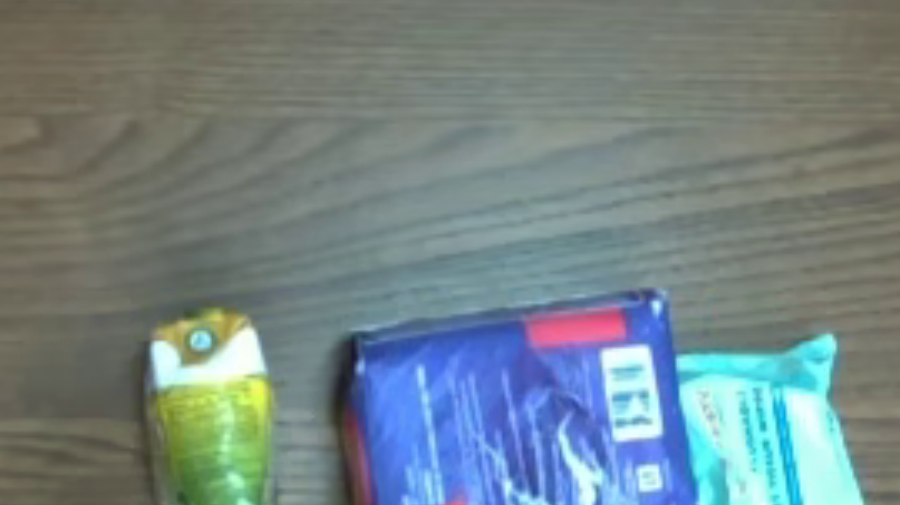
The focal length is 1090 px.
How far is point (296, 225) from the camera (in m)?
0.45
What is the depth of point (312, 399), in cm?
43.9
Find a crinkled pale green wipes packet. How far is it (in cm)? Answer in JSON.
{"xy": [781, 503], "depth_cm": 41.9}
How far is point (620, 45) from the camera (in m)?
0.48
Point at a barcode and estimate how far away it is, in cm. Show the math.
Pixel: (623, 362)
Edge pixels: (624, 346), (638, 438)
Size in the image = √((638 - 624)² + (438 - 346)²) = 93 px
Real size ≈ 3.4 cm
Depth = focal length · real size / size in the image = 1090 · 3.4 / 93 = 39.8 cm
